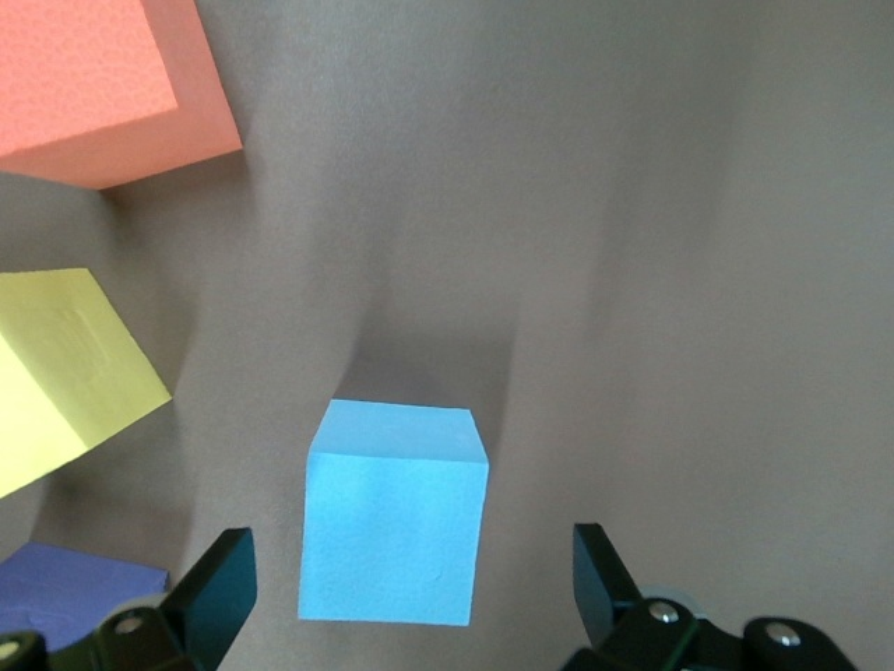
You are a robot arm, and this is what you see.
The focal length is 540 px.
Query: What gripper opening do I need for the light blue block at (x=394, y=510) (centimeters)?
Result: 5 cm
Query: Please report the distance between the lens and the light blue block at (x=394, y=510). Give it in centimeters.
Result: 17 cm
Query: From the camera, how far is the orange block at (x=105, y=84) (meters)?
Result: 0.15 m
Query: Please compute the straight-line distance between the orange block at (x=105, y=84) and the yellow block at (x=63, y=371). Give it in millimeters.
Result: 91 mm
